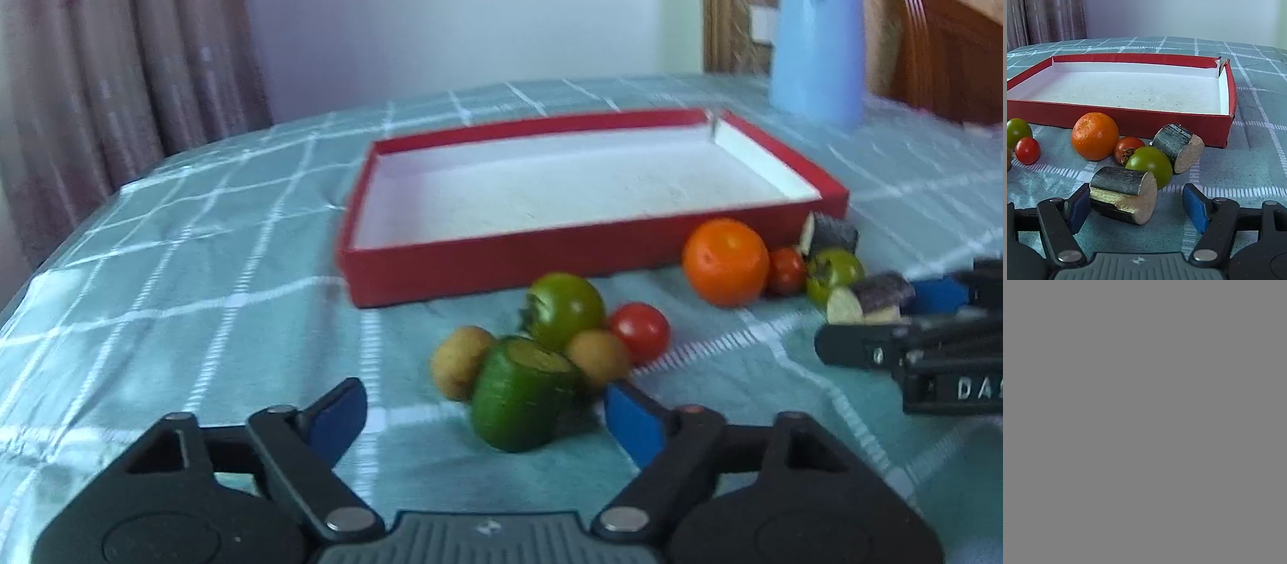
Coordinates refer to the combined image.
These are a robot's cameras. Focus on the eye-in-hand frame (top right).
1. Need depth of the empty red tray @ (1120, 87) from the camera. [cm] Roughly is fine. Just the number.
33
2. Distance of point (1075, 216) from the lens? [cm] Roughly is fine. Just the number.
10
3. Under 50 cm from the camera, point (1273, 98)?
Yes.
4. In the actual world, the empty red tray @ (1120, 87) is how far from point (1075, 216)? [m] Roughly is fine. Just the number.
0.26
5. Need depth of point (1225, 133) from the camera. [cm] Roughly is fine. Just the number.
20
